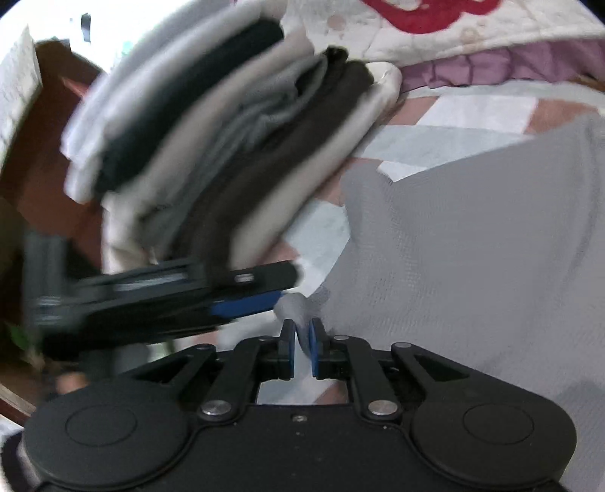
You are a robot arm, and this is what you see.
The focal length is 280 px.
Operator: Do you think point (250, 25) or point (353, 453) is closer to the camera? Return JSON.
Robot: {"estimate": "point (353, 453)"}
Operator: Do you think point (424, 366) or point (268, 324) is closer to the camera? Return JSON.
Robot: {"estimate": "point (424, 366)"}
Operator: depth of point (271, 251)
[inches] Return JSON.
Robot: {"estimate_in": 12.9}
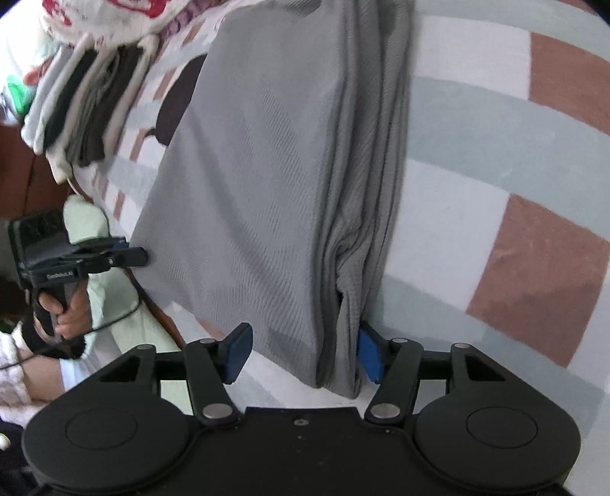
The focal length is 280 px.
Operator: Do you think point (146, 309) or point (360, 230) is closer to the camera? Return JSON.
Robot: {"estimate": "point (360, 230)"}
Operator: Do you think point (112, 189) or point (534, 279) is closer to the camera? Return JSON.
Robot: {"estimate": "point (534, 279)"}
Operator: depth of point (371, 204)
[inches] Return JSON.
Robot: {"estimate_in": 6.4}
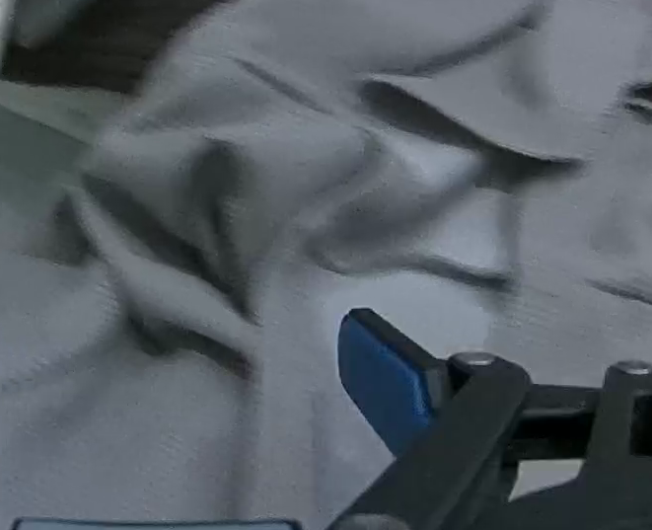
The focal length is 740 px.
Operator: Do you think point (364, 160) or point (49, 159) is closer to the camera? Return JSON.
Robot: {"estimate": "point (364, 160)"}
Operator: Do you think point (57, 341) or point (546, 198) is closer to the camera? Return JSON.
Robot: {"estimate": "point (57, 341)"}
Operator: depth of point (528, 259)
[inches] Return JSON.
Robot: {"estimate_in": 9.6}
